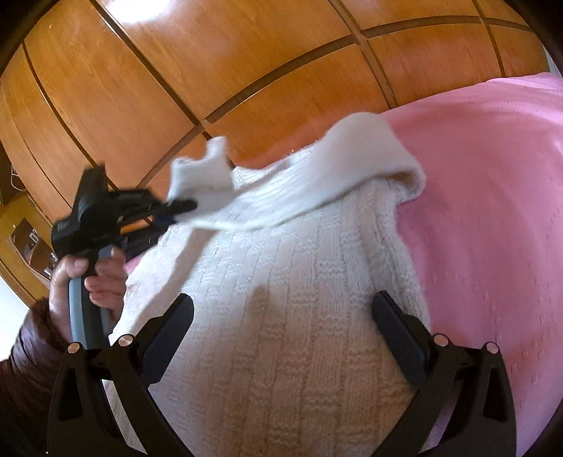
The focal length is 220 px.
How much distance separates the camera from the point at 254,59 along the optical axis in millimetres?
318

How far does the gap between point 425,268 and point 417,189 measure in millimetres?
71

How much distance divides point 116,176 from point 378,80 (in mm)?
758

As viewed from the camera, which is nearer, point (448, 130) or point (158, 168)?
point (448, 130)

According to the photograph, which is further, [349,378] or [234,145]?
[234,145]

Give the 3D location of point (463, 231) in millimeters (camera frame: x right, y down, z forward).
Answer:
(134, -1, 120)

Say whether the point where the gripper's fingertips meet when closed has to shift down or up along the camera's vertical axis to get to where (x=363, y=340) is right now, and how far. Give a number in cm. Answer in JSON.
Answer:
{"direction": "down", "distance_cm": 2.0}

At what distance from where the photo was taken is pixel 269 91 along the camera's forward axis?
0.369 meters

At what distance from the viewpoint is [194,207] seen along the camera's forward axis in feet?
0.815

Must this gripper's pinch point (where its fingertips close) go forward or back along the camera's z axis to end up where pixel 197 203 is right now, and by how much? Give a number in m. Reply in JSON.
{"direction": "forward", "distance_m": 0.121}

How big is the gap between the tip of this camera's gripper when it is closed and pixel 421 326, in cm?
8.1

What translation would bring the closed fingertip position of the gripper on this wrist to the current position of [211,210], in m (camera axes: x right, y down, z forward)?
(-0.089, -0.064, 0.131)

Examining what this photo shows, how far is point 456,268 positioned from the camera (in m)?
0.108

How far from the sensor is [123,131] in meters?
0.422

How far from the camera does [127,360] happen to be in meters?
0.051

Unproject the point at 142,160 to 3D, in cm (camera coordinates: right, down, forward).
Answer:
(-38.8, -20.0, 48.9)

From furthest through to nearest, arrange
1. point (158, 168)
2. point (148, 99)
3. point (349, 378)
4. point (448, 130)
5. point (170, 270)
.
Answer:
point (158, 168) > point (148, 99) > point (170, 270) > point (448, 130) > point (349, 378)

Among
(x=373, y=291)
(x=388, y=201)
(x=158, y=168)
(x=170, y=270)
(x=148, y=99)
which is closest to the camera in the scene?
(x=373, y=291)

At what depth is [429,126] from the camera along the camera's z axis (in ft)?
0.746

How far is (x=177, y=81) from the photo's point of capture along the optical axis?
34.4 centimetres

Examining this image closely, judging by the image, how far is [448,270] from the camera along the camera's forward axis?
0.363ft

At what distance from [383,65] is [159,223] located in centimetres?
48.0

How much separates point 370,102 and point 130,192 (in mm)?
446

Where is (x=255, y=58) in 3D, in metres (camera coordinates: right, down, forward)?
(-0.052, -0.336, 0.316)

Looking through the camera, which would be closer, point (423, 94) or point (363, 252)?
point (363, 252)

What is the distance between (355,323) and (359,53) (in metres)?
0.448

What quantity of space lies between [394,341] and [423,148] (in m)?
0.225
